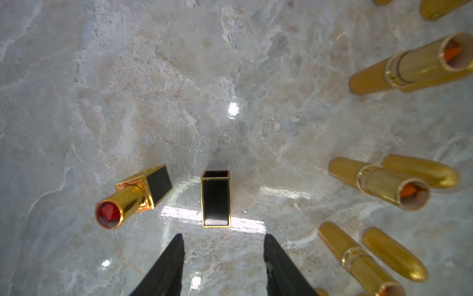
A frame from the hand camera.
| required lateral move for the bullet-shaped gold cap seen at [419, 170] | Right |
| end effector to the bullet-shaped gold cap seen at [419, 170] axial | 3.6 centimetres |
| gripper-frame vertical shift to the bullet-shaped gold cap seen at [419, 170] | Up: 2.3 centimetres |
